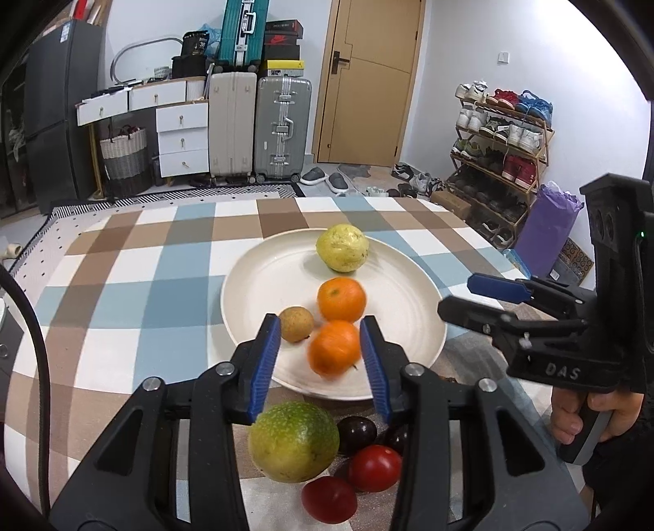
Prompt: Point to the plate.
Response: [254, 286]

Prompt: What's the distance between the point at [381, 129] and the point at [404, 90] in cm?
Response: 51.5 cm

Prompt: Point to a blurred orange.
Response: [334, 352]

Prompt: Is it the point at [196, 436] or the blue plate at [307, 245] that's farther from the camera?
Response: I can't see the blue plate here.

